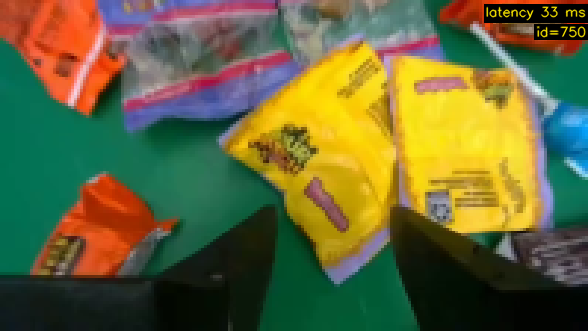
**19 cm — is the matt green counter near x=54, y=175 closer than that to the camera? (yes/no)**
yes

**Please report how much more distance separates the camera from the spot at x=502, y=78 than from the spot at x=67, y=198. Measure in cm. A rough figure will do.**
about 3 cm

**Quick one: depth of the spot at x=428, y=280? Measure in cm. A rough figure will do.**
about 8 cm

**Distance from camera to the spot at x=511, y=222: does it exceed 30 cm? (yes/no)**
no

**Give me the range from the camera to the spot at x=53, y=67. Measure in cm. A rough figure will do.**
about 11 cm

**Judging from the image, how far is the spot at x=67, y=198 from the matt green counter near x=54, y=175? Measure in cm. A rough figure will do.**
about 1 cm

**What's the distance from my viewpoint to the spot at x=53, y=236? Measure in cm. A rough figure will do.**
about 10 cm

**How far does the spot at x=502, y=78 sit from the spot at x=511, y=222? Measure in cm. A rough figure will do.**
about 7 cm

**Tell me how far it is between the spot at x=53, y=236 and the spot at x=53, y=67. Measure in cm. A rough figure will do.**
about 6 cm

